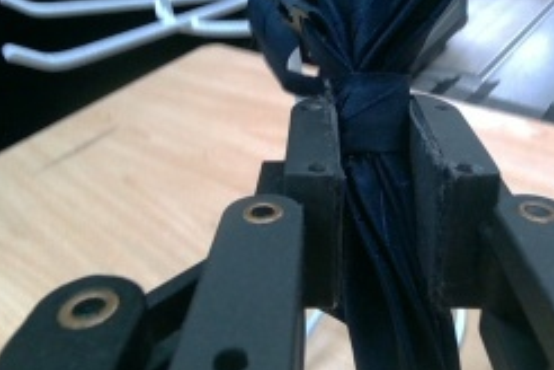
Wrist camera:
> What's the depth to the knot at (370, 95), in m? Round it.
0.10
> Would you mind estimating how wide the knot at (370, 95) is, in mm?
14
